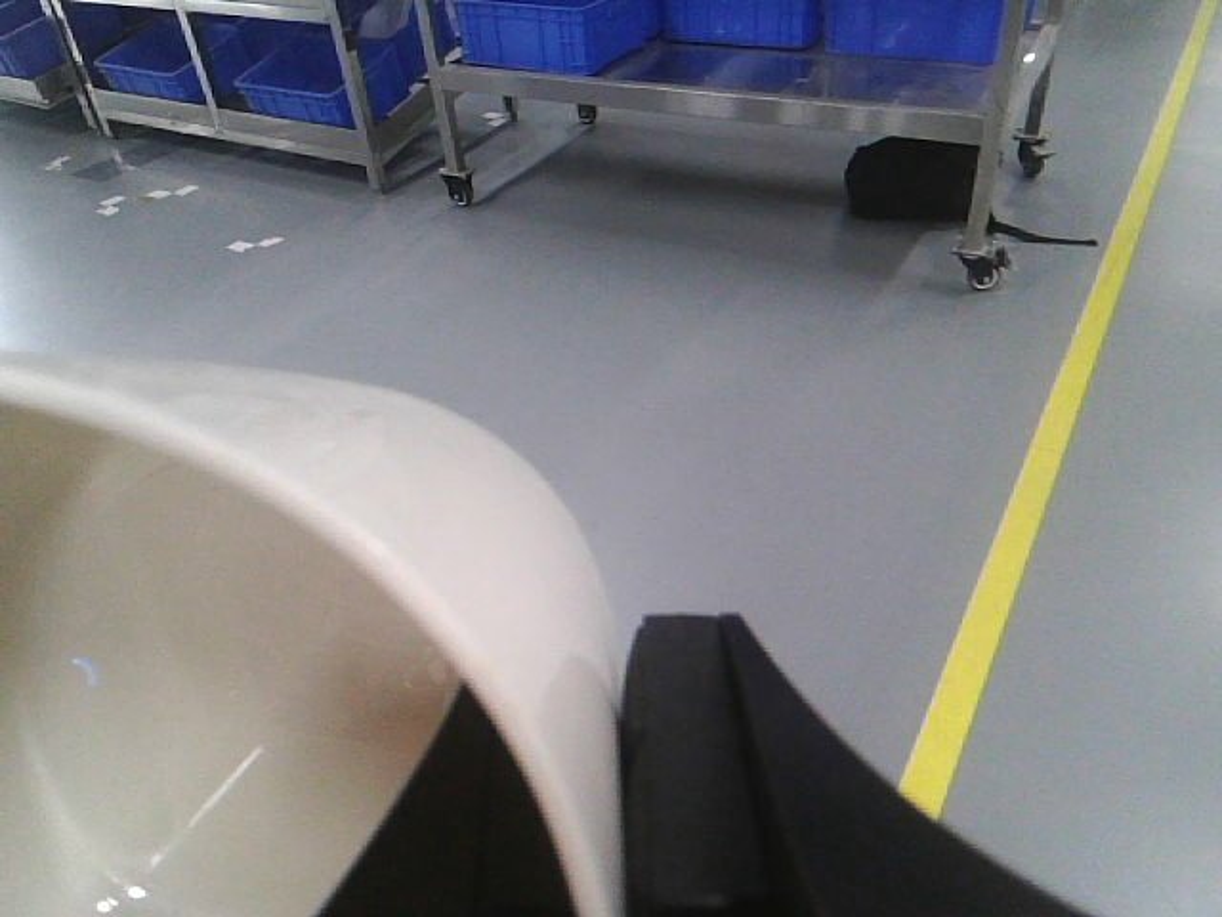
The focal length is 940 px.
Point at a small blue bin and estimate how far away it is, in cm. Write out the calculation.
Pixel: (558, 37)
Opposite edges: (463, 37), (644, 37)
Size in the image = 644 - 463 = 181 px
True size ≈ 47.0 cm
Depth = focal length × true size / size in the image = 940 × 47.0 / 181 = 244.1 cm
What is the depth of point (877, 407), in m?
1.77
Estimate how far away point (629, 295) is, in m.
2.20
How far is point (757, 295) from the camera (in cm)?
215.0
